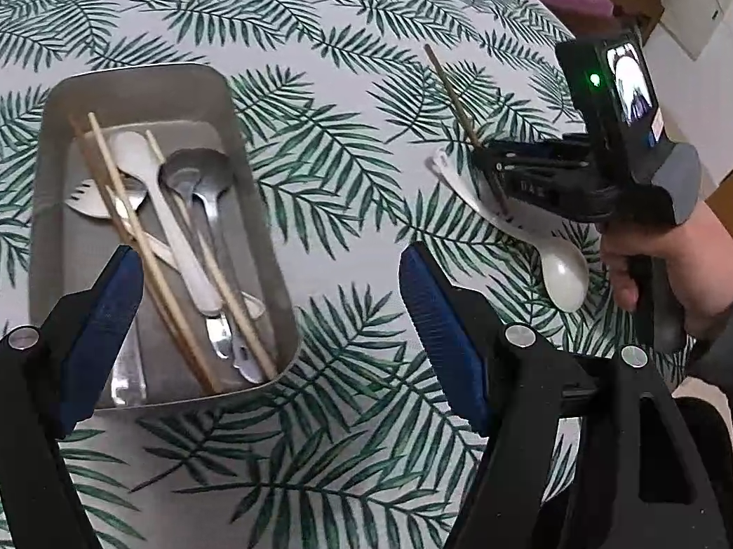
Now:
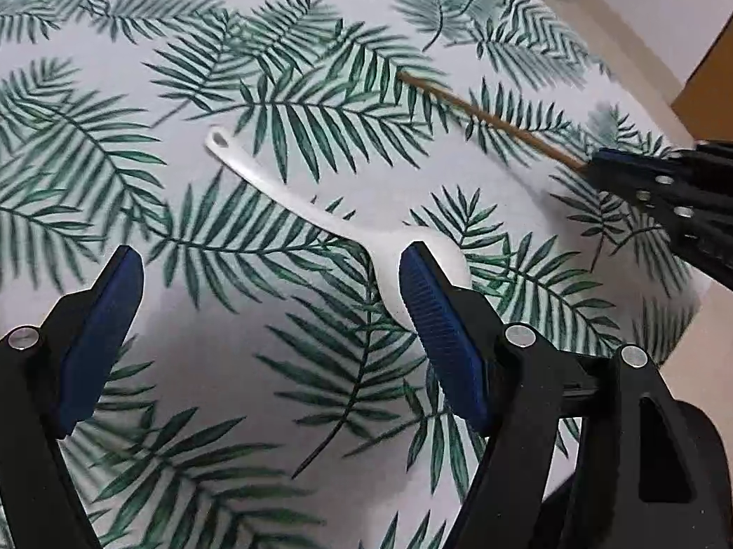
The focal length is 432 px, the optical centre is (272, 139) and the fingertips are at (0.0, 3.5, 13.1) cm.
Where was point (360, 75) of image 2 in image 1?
[516, 133]
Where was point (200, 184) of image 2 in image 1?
[426, 190]
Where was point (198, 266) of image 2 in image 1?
[431, 247]
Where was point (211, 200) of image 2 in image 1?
[435, 203]
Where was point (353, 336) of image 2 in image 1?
[523, 305]
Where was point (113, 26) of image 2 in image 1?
[334, 54]
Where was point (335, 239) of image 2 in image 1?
[512, 241]
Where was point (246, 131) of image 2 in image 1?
[450, 159]
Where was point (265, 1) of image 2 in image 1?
[446, 62]
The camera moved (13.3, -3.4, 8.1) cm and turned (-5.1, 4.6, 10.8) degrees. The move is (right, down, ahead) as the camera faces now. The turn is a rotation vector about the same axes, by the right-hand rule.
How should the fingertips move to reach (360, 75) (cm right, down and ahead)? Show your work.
In image 1: (516, 133)
Lens distortion: too large to triangulate
Estimated depth ≈ 29.9 cm
Right of the camera = (x − centre x) × depth / focal length = (360 − 272) × 29.9 / 432 = 6.1 cm
Down from the camera = (y − centre y) × depth / focal length = (75 − 139) × 29.9 / 432 = -4.4 cm
From the fingertips = (right, down, depth) − fingertips = (6.1, -4.4, 29.9) − (0.0, 3.5, 13.1) = (6.1, -7.9, 16.8) cm
Between the fingers? no
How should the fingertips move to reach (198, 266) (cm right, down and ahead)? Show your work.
In image 1: (431, 247)
Lens distortion: too large to triangulate
Estimated depth ≈ 20.8 cm
Right of the camera ≈ -3.7 cm
Down from the camera ≈ 6.4 cm
From the fingertips = (right, down, depth) − fingertips = (-3.7, 6.4, 20.8) − (0.0, 3.5, 13.1) = (-3.7, 2.9, 7.7) cm
Between the fingers? no
